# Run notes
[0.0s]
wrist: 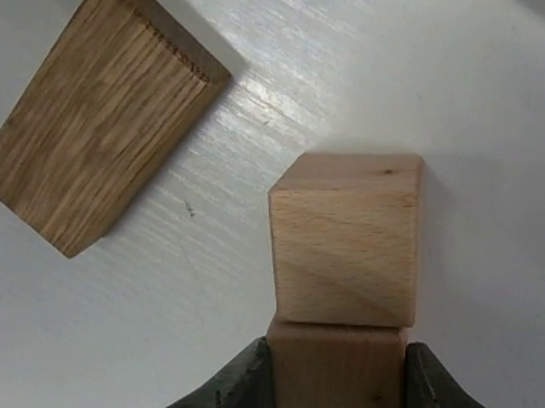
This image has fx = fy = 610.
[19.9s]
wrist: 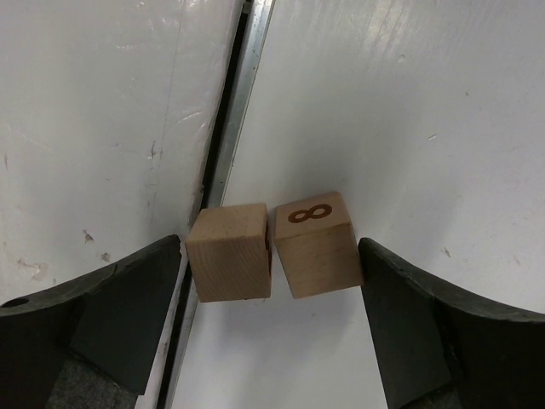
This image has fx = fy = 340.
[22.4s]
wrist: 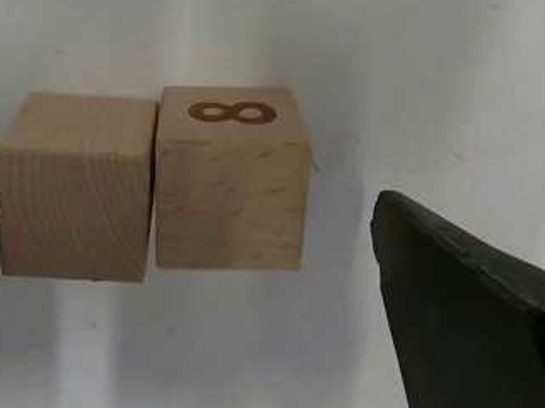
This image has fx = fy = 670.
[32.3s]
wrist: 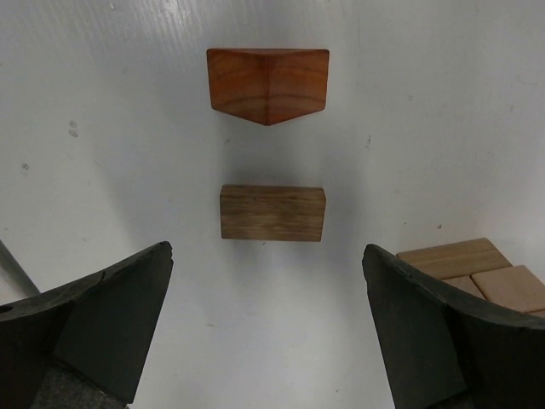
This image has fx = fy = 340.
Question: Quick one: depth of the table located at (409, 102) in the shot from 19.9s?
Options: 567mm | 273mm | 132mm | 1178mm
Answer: 132mm

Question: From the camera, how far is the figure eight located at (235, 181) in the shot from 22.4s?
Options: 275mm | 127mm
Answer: 127mm

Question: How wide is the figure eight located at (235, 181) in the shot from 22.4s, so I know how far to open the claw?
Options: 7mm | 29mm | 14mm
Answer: 29mm

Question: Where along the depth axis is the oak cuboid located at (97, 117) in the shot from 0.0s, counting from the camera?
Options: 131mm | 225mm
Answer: 131mm

